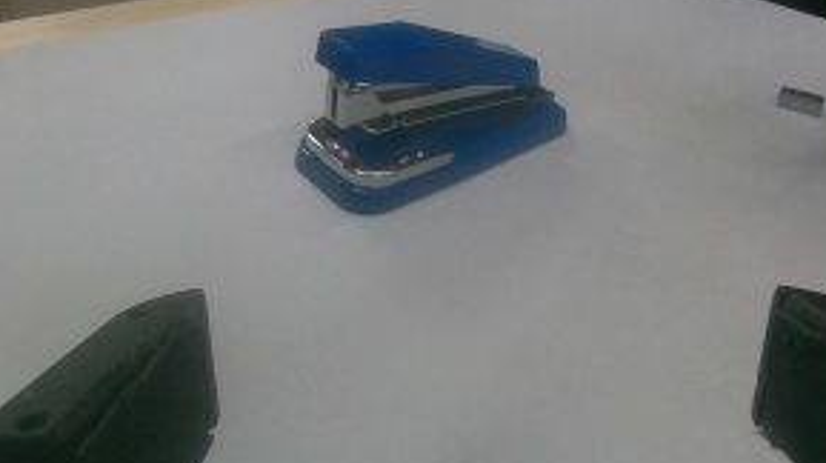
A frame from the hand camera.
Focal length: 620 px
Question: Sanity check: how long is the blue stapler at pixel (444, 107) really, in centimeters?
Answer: The overall length of the blue stapler at pixel (444, 107) works out to 10.7 cm.

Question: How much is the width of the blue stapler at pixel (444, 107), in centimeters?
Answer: Edge to edge, the blue stapler at pixel (444, 107) spans 7.0 cm.

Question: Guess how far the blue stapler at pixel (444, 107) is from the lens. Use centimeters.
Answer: In camera coordinates, the blue stapler at pixel (444, 107) has a depth of 27.0 cm.

